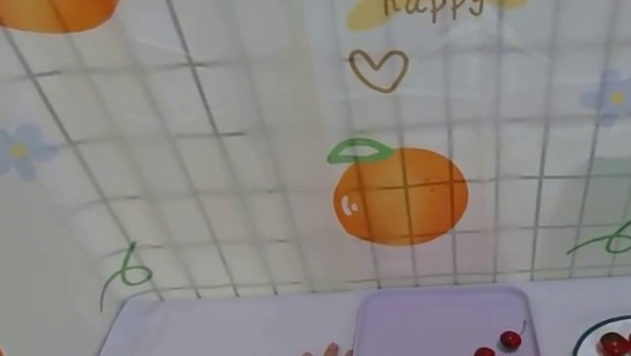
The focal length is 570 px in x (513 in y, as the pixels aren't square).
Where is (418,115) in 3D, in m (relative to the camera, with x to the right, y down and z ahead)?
(0.106, -0.071, 0.583)

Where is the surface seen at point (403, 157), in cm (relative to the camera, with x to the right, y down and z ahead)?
(9.6, -2.4, 61.9)

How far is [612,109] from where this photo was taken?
542 millimetres

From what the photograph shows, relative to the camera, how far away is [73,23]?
1.947 ft

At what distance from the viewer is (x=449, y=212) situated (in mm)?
663

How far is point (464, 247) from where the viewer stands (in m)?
0.696

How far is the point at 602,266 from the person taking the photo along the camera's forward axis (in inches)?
27.17

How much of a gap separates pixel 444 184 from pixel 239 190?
0.242 metres

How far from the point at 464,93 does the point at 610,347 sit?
350mm

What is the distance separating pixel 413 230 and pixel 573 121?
237mm

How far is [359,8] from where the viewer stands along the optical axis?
0.522 metres

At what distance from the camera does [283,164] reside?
66.6cm

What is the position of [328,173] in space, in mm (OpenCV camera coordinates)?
(16, -5, 650)

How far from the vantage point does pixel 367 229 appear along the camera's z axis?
69.9cm

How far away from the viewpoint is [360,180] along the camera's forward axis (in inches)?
25.43
